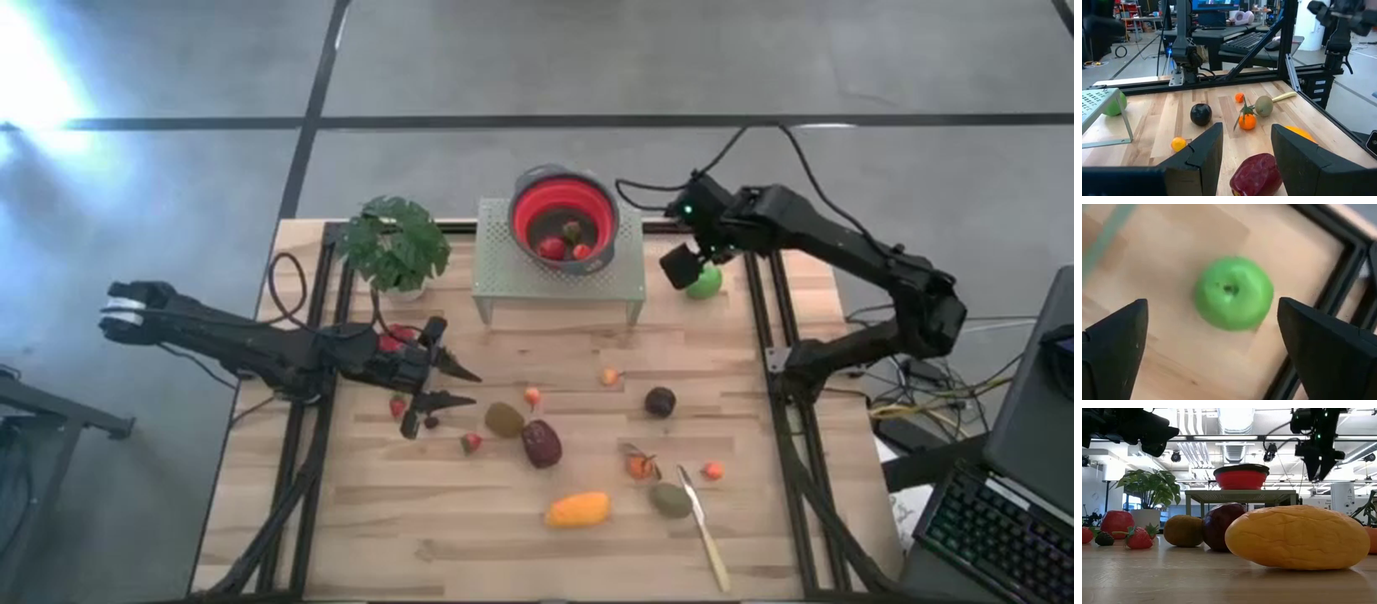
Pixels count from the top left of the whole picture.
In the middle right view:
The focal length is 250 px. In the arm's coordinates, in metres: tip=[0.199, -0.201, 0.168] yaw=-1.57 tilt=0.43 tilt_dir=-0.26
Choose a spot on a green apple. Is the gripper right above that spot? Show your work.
Green apple: at (1233, 292)
Where the gripper would land: (1185, 292)
Offset right in the picture ≈ 0.036 m
Offset up in the picture ≈ 0.002 m
Picture right, in the arm's axes = (cos(yaw), sin(yaw)) = (cos(-1.57), sin(-1.57)) = (0.001, -1.000)
Picture up, in the arm's axes = (-sin(yaw), cos(yaw)) = (1.000, 0.001)
Move = offset right × picture right + offset up × picture up = 0.036 × (0.001, -1.000) + 0.002 × (1.000, 0.001) = (0.002, -0.036) m
New position = tip + move = (0.199, -0.201) + (0.002, -0.036) = (0.201, -0.237) m
Length of the move = √(0.002² + (-0.036)²) = 0.036 m
Lined up (within 0.02 m)? 0.036 ≥ 0.02, so no
